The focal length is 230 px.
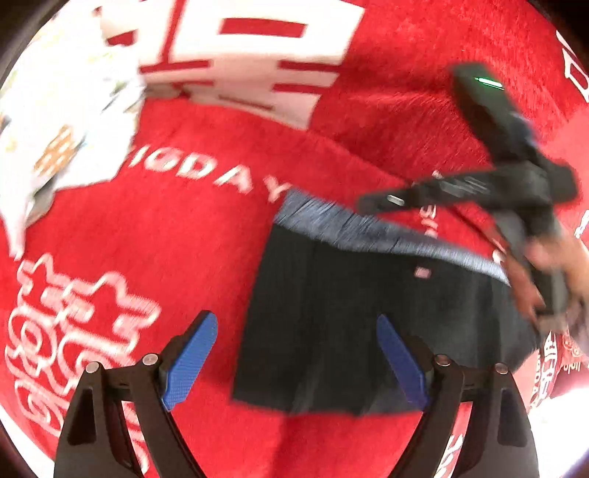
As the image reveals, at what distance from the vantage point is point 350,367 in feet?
0.53

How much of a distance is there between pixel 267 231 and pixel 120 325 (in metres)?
0.14

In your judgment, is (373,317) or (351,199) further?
(351,199)

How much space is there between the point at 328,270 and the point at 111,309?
17.9 centimetres

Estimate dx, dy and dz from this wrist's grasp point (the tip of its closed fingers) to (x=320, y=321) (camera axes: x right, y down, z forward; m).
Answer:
(0.021, 0.023, 0.041)

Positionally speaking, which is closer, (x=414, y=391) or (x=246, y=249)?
(x=414, y=391)

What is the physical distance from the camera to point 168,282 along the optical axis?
15.0 cm

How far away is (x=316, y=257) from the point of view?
189 mm

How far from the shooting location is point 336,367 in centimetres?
15.8

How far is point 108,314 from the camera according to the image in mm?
124

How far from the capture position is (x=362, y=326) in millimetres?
175

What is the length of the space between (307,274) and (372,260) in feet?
0.21

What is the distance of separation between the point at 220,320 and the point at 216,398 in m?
0.06

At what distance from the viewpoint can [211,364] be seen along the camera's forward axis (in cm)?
14.2

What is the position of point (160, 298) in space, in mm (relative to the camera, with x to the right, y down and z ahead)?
(-98, 38, 144)

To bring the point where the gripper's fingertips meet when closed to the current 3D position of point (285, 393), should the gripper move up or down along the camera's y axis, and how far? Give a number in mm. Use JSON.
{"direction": "down", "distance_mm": 73}

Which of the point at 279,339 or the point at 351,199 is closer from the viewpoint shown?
the point at 279,339

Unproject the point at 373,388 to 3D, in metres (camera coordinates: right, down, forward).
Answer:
(0.067, 0.117, 0.155)

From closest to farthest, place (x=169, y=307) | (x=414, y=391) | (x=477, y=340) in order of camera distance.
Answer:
(x=414, y=391)
(x=169, y=307)
(x=477, y=340)

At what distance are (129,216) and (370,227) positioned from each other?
0.22 metres

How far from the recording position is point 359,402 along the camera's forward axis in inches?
5.83

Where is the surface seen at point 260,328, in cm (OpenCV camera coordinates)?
(-2.4, 6.0, 16.1)

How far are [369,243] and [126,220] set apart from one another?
0.22 m

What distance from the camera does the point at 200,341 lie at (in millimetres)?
92

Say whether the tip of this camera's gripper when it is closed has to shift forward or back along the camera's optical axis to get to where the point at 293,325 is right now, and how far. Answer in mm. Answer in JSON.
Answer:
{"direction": "forward", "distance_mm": 36}

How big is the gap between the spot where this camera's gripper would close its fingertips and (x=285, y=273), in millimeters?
52

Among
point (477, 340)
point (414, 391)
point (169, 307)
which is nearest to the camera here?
point (414, 391)
